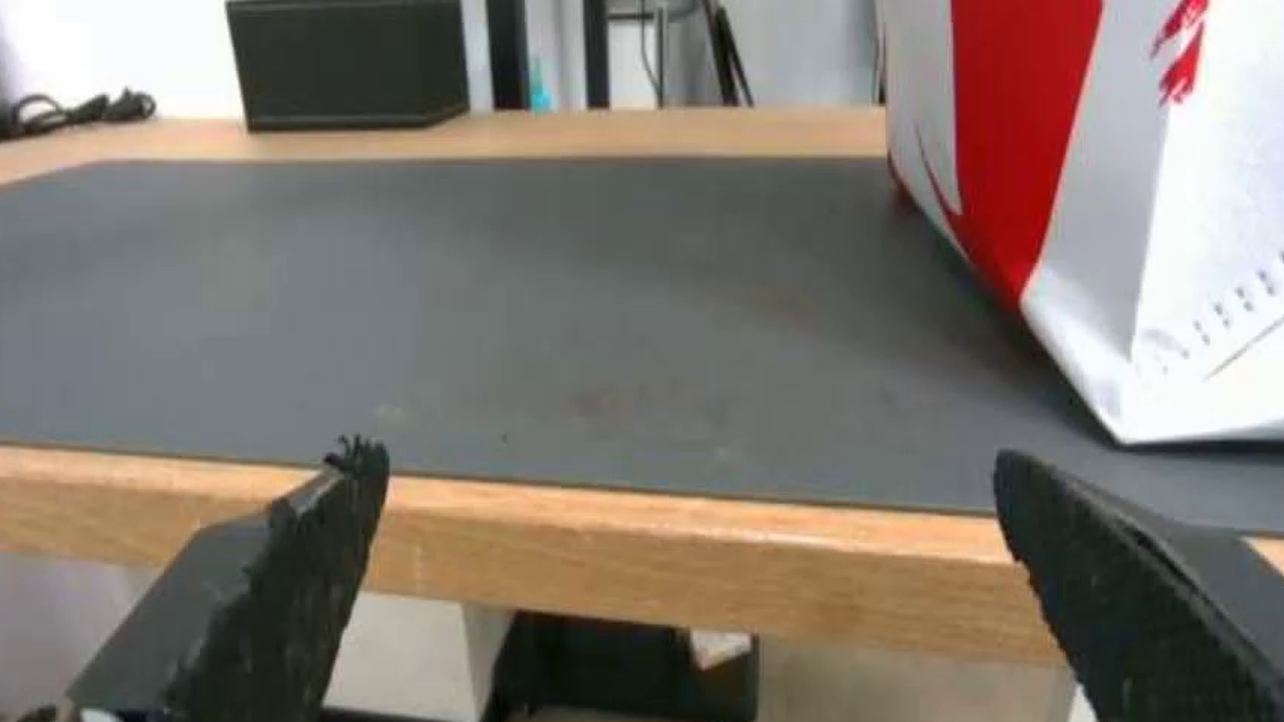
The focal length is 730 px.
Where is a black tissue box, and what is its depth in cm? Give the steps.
Position in the image: (370, 59)
Opposite edges: (238, 68), (464, 54)
Apparent size = sqrt((464 - 238)**2 + (68 - 54)**2) = 226 px
Actual size ~ 22.7 cm
Depth = focal length * actual size / apparent size = 730 * 22.7 / 226 = 73.3 cm
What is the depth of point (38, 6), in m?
0.892
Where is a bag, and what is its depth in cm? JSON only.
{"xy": [1122, 101], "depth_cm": 18.6}
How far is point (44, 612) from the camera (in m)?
1.231
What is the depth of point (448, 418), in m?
0.248
